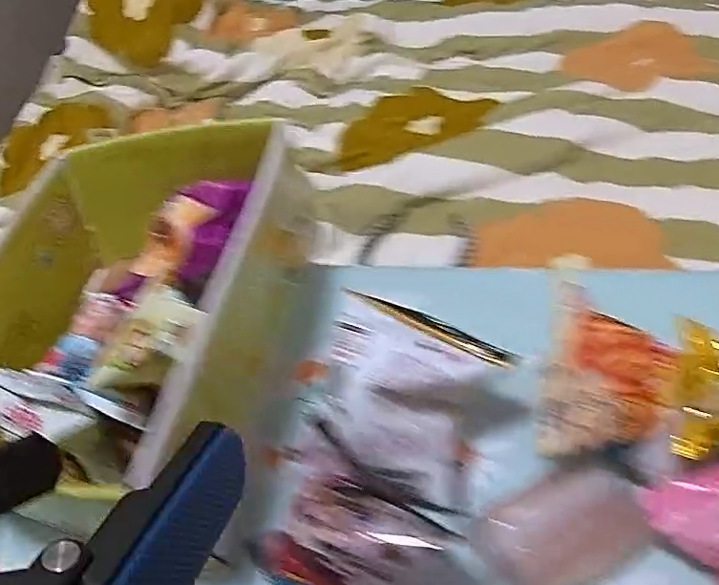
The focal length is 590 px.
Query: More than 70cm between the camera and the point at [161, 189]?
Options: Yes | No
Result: No
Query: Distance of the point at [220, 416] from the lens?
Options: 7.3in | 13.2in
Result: 13.2in
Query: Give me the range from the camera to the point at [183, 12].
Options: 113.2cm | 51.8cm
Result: 113.2cm
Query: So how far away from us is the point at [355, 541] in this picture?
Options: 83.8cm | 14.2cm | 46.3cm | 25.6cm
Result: 25.6cm
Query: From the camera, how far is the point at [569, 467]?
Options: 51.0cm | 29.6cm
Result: 29.6cm
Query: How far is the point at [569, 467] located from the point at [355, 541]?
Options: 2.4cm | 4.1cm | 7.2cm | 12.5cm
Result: 12.5cm
